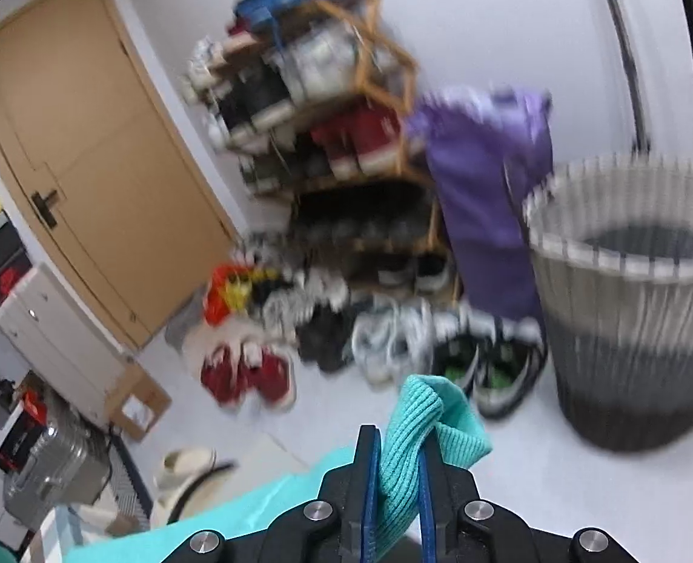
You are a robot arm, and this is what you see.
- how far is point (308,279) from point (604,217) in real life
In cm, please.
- Close to 92.2 cm.
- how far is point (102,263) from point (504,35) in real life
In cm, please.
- Close to 171.9 cm.
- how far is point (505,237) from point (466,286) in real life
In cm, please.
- Close to 19.3 cm.
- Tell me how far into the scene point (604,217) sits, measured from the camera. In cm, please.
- About 49.1 cm from the camera.
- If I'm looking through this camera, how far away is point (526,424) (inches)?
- Somewhere near 22.4 in.
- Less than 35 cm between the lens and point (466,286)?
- No
